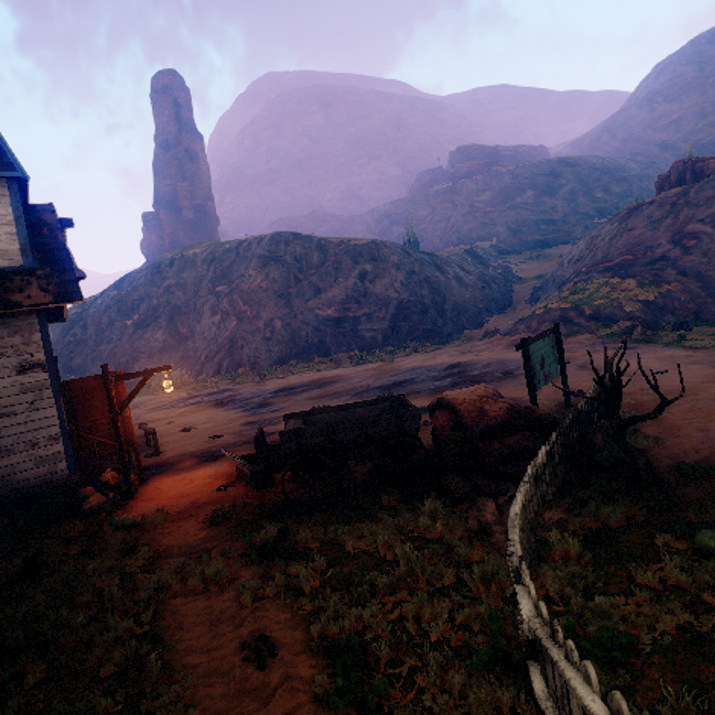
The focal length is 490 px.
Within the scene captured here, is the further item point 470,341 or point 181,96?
point 181,96

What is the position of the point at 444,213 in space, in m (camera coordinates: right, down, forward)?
(12.32, -21.02, 71.51)

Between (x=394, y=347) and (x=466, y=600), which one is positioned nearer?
(x=466, y=600)

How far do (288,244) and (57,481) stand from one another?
131 feet

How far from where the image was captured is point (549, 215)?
64.5 metres

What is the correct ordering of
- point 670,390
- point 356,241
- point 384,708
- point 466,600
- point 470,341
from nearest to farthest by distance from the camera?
point 384,708 < point 466,600 < point 670,390 < point 470,341 < point 356,241

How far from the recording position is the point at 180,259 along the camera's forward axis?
54.5m

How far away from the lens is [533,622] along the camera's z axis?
4290 millimetres

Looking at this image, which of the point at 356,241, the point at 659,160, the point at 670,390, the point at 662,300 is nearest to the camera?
the point at 670,390

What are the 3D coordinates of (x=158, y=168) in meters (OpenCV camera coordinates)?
(-29.18, -27.82, 67.61)

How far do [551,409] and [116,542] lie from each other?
447 inches

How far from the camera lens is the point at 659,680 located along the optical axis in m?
4.71

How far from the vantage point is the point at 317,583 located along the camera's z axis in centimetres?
684

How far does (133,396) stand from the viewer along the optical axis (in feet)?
37.7

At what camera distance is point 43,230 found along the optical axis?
37.4 ft

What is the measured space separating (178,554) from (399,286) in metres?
34.4

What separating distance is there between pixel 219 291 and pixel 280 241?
7.96 metres

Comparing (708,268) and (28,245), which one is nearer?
(28,245)

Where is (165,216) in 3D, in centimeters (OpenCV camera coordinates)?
(-2754, -2014, 6611)

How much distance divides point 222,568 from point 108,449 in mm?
6950

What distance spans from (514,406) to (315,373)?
75.8 feet

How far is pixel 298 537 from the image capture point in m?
8.16

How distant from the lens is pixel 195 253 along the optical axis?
181ft
